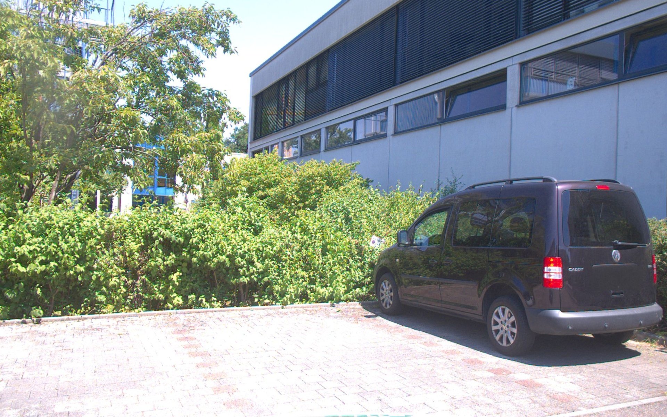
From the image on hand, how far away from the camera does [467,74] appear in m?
14.8

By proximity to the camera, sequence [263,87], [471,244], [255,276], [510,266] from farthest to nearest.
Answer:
[263,87] → [255,276] → [471,244] → [510,266]

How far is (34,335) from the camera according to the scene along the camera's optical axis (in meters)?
6.66

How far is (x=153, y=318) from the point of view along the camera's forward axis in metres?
7.68

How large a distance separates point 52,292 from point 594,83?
1122 centimetres

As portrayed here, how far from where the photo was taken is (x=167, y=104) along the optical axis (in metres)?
10.9

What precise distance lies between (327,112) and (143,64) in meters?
12.6

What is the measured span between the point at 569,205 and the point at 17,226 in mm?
6793

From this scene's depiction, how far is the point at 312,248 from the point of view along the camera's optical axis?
30.9ft

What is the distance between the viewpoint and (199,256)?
8.15 m

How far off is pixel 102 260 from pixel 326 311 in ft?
10.8

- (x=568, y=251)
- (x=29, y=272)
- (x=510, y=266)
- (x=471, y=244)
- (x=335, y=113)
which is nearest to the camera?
(x=568, y=251)

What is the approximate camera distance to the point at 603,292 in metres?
5.65

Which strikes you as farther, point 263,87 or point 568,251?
point 263,87

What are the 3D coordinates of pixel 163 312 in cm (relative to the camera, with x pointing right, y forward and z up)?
(-246, 786, -143)

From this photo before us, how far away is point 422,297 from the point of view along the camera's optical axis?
25.4ft

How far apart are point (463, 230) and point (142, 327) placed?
423 centimetres

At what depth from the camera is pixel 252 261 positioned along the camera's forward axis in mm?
8639

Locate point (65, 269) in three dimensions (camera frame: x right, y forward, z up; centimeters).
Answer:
(-366, 749, -82)

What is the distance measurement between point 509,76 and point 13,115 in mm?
10270

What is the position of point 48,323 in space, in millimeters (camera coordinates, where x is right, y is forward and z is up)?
(-3741, 7217, -1452)

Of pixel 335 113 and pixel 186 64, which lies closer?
pixel 186 64

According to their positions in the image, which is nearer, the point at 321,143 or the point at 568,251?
the point at 568,251
